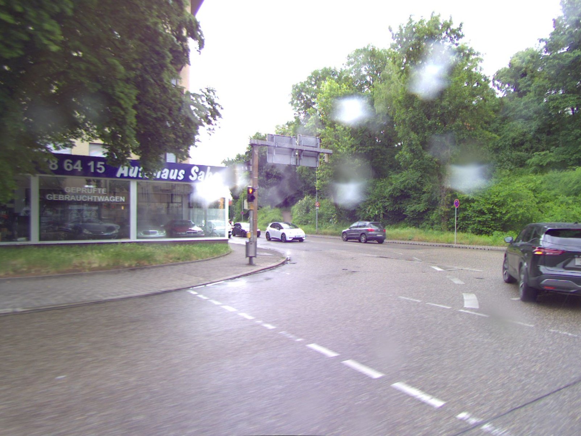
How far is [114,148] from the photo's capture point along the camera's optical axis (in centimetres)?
1484

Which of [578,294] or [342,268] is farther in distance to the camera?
[342,268]

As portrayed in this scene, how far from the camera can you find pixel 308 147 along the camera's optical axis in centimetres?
2470

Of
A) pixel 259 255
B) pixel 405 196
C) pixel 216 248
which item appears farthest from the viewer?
pixel 405 196

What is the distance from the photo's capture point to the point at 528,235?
21.9 ft

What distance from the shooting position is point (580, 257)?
6.28 metres

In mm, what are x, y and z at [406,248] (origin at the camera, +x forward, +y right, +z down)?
(19801, 6408, 1607)

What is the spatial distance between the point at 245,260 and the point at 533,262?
9.07 m

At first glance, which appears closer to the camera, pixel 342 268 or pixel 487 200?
pixel 342 268

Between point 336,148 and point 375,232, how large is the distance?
14.5 meters

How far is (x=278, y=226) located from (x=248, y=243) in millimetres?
15760

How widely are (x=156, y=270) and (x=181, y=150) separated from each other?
4.37 m

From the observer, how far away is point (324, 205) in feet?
163

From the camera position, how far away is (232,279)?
32.2 feet

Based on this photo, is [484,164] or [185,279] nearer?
[185,279]

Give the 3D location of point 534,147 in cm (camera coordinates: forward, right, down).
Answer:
(3782, 2556, -710)

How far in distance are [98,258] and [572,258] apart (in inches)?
455

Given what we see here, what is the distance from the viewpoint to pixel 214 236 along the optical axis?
1980 cm

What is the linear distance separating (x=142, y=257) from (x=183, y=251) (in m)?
1.94

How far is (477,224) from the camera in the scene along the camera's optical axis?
28.0m

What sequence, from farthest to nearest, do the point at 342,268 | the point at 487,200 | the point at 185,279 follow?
the point at 487,200 → the point at 342,268 → the point at 185,279

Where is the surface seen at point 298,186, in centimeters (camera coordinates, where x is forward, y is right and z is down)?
(7015, 147, -592)

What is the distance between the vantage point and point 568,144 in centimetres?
3152
